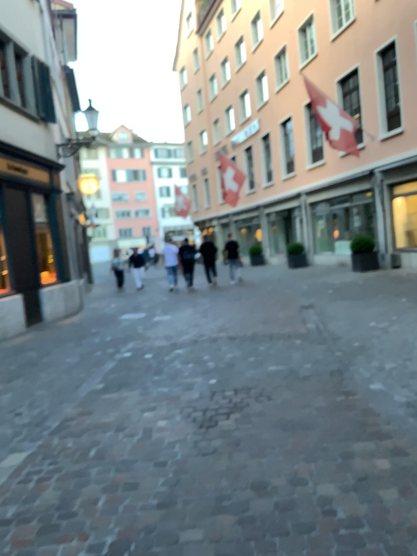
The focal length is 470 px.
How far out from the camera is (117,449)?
10.1 feet

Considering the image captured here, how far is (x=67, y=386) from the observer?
4.73 metres

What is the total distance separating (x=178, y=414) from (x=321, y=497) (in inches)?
60.5

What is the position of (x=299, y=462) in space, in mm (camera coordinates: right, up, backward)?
(524, -1085, -2662)

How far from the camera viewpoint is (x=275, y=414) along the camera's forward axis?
3443 mm

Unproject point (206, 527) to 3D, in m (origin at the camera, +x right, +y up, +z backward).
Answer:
(-0.01, -1.16, -2.13)

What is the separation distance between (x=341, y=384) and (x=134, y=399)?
178 centimetres

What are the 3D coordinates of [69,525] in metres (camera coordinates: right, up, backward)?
(-0.67, -1.23, -2.26)

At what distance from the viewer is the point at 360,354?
4.71 meters

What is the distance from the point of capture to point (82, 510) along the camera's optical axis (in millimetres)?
2383

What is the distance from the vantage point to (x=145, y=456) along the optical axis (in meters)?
2.94

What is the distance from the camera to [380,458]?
2.66m

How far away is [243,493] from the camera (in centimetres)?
239

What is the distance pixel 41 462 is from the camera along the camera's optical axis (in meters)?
3.04

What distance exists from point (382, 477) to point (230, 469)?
0.81 meters
